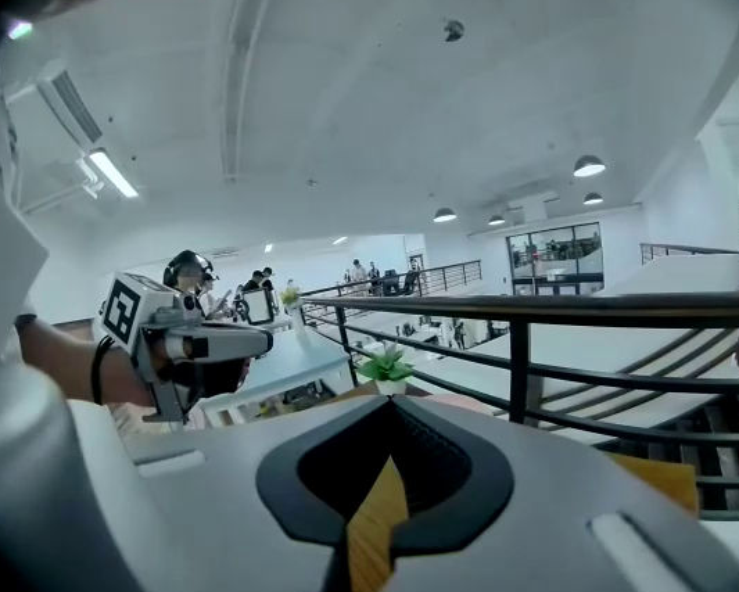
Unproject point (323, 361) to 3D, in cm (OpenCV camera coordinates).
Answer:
(-25.5, 35.7, 111.7)

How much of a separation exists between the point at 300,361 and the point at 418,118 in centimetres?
363.6

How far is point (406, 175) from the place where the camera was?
4332 mm

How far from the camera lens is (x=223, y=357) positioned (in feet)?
0.61

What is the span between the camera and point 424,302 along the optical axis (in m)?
0.83

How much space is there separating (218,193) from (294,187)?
1437 millimetres

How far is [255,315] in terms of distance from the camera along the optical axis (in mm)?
2542

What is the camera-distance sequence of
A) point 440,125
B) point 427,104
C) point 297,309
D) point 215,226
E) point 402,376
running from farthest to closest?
point 215,226 → point 440,125 → point 427,104 → point 297,309 → point 402,376

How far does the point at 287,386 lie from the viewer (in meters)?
0.99

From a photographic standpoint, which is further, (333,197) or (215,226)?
(333,197)

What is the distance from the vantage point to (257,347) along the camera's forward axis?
8.07 inches

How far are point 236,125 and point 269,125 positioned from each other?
20.15 inches

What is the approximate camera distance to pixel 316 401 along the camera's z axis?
83.37 inches

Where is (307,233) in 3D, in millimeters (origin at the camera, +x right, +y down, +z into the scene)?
(-1279, -1256, 4091)

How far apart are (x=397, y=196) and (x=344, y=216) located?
4.647 feet

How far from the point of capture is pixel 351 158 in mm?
3560

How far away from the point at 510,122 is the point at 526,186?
9.456ft

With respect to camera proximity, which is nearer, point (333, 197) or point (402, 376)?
point (402, 376)

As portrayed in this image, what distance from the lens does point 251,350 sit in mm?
202

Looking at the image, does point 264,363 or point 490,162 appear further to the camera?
point 490,162

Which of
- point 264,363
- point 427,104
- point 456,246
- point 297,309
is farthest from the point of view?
point 456,246

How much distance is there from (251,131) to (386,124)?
6.652ft

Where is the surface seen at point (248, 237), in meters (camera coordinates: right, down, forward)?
(-2.280, -1.073, 3.615)
